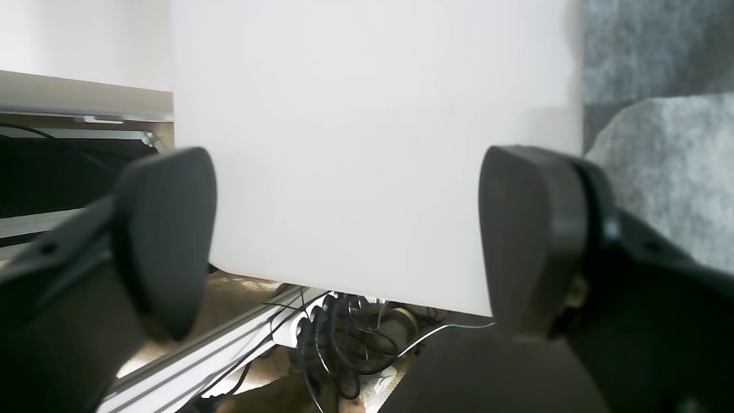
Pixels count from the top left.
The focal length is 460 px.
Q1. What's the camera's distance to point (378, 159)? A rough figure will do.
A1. approximately 26 cm

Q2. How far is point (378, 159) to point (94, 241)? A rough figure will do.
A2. approximately 19 cm

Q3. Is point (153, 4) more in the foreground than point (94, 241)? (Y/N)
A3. N

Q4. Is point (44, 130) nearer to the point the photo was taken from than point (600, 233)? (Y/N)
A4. N

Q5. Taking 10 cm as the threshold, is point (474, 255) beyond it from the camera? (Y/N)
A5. Y

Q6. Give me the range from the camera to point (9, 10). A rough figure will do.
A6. approximately 39 cm

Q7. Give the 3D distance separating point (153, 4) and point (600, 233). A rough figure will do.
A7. approximately 54 cm

